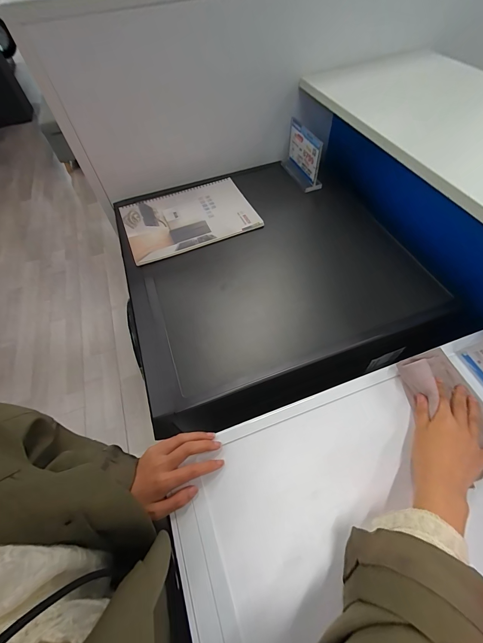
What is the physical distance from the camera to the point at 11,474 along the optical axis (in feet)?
0.759

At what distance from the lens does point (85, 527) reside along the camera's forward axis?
24.7cm

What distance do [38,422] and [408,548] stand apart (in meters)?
0.433

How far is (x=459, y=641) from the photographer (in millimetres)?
200

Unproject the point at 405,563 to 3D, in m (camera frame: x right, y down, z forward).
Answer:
(0.141, 0.207, 0.239)

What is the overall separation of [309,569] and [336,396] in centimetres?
20.7

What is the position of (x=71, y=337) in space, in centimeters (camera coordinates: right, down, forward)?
(-115.8, 11.0, 190.1)

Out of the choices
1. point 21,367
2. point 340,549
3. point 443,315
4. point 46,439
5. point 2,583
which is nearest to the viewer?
point 2,583

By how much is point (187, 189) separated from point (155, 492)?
679 millimetres

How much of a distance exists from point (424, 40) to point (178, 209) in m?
0.958

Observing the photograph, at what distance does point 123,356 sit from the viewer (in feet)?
5.550

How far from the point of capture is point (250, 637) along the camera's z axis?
0.942 ft

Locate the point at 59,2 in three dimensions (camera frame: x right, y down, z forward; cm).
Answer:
(-34.3, -60.1, 52.6)

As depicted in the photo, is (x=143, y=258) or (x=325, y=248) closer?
(x=143, y=258)

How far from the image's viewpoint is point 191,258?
616 mm

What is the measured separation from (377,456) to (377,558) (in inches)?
5.46

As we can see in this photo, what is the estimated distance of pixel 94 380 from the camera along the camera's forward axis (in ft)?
5.237

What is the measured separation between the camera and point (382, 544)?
257mm

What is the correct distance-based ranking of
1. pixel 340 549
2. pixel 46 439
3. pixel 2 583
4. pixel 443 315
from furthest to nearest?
pixel 443 315, pixel 46 439, pixel 340 549, pixel 2 583

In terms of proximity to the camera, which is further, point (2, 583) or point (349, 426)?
point (349, 426)

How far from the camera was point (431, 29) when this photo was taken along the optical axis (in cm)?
84.9

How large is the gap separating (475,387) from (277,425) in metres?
0.295
